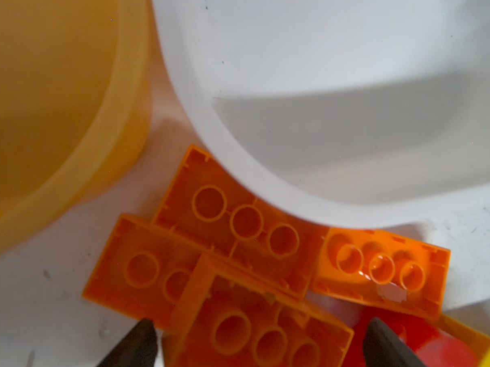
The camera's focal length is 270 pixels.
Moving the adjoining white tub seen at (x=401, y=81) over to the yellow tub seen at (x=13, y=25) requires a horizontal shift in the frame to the left.
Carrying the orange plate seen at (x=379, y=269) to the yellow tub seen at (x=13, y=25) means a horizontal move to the left in the frame.
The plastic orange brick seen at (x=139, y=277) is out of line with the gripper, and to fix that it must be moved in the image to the right.
